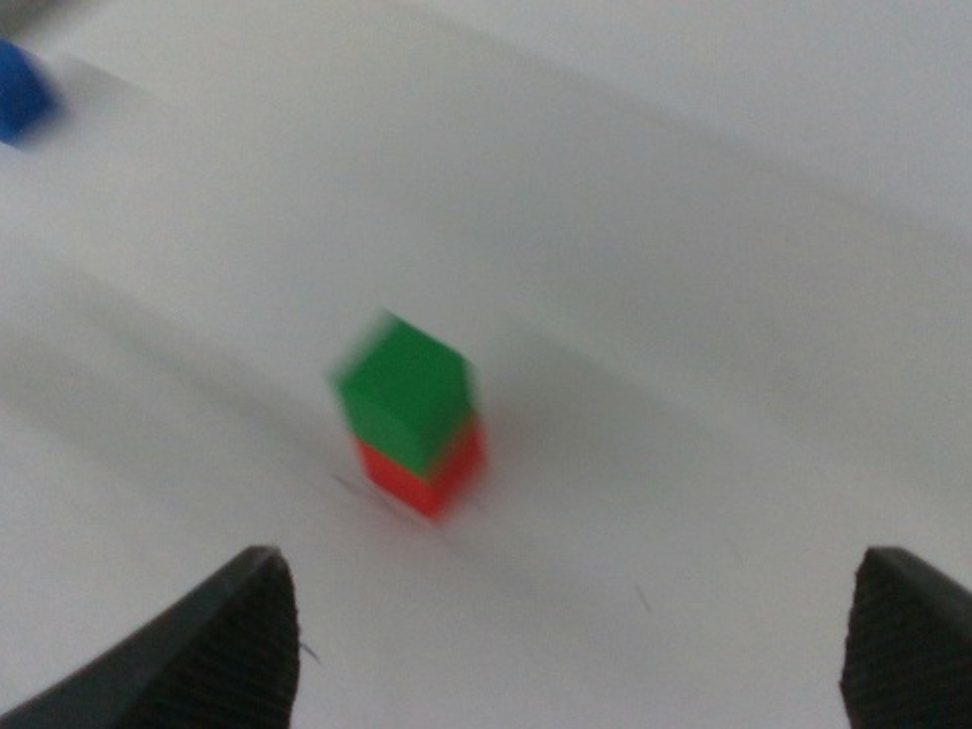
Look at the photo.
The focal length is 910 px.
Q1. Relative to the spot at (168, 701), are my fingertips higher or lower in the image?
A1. The fingertips are higher in the image.

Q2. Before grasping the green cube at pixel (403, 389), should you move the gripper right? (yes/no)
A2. No.

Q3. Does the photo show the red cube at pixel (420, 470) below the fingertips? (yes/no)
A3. No.

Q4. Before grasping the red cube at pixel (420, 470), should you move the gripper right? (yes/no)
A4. No.

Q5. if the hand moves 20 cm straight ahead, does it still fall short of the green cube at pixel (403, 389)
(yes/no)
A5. Yes.

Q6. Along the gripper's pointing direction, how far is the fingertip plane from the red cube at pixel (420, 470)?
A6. About 12.9 in, forward only.

